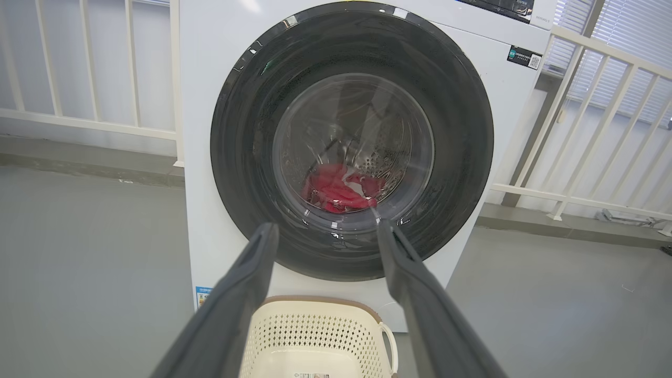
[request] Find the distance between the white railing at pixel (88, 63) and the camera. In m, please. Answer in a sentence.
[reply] The z-distance from the camera to the white railing at pixel (88, 63) is 0.97 m.
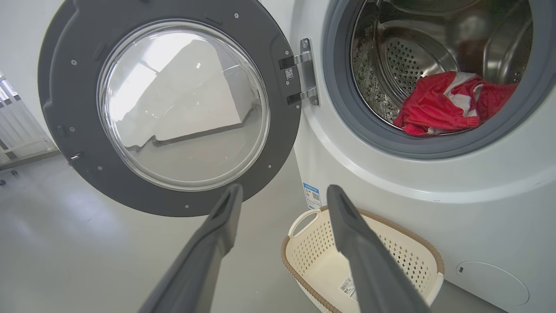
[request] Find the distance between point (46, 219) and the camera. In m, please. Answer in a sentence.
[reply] The z-distance from the camera to point (46, 219) is 1.06 m.
